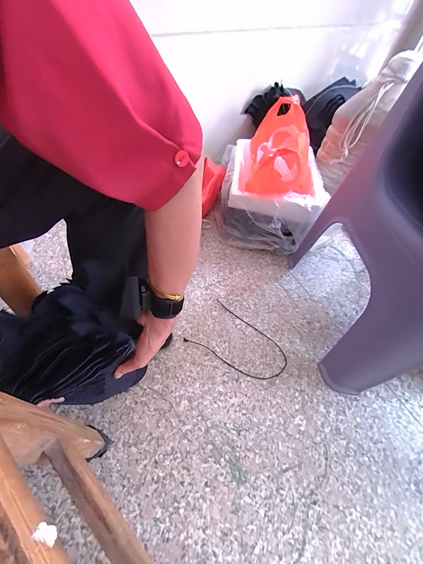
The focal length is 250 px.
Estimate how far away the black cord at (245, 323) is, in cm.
61.4
